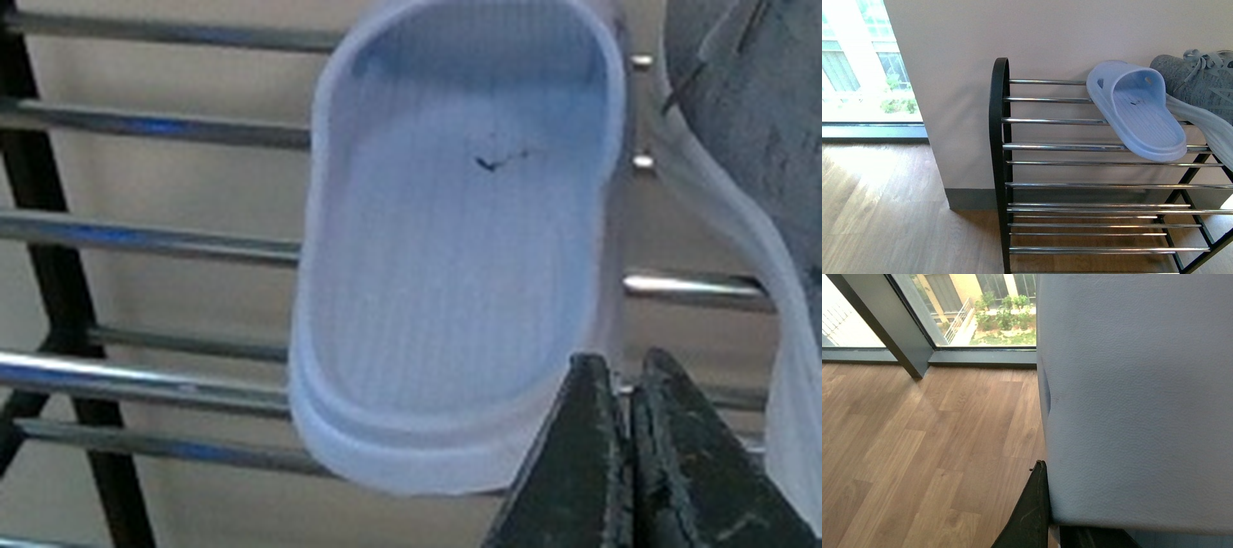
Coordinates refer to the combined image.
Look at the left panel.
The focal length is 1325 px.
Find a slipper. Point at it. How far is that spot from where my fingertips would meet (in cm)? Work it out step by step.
Where the fingertips would meet: pixel (622, 392), depth: about 10.0 cm
Slipper: pixel (469, 198), depth: about 38.9 cm
Forward = object depth - fingertip depth = 38.9 - 10.0 = 28.9 cm
Right of the fingertips: about -2.2 cm
Down from the fingertips: about 0.7 cm
Straight-line distance = sqrt(forward^2 + right^2 + down^2) = sqrt(28.9^2 + (-2.2)^2 + 0.7^2) = 29.0 cm
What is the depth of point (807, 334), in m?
0.29
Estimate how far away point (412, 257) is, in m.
0.37
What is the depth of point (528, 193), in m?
0.39
